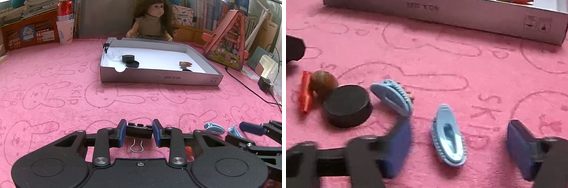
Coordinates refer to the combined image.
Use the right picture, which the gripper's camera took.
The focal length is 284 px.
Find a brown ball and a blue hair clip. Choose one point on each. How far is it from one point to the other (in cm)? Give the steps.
Brown ball: at (323, 82), depth ≈ 18.5 cm
Blue hair clip: at (448, 135), depth ≈ 15.8 cm
Offset in the image plane ≈ 9.5 cm
Depth offset = 18.5 − 15.8 = 2.7 cm
Distance = √(offset in the image plane² + depth offset²) = √(9.5² + 2.7²) = 9.9 cm
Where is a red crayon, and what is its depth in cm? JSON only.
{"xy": [305, 97], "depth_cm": 17.8}
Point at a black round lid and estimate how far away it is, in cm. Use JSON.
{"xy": [348, 105], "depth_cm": 17.7}
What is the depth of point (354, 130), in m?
0.172
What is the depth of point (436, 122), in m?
0.157
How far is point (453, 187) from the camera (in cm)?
14.0
